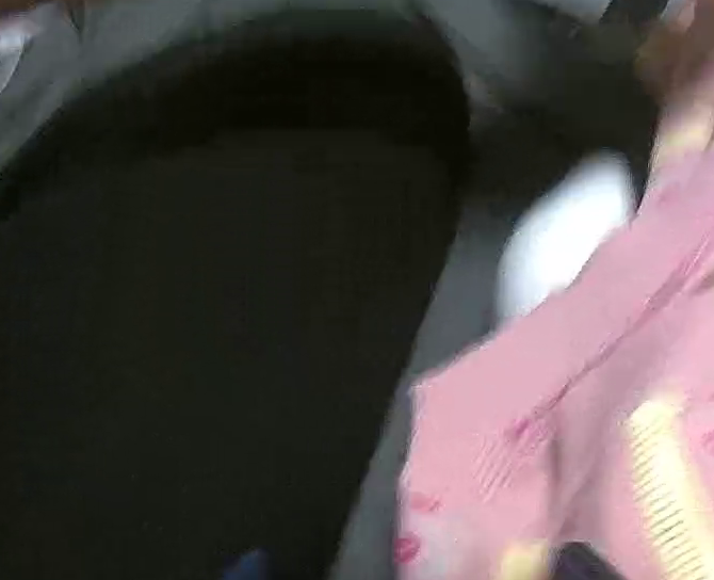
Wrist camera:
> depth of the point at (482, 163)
It's roughly 37.3 cm from the lens.
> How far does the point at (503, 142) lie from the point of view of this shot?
The camera is 37.7 cm from the point at (503, 142).
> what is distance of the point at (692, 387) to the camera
About 19.9 cm.
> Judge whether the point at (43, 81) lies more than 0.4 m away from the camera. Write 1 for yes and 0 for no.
1
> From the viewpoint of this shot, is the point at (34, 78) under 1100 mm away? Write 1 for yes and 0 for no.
1
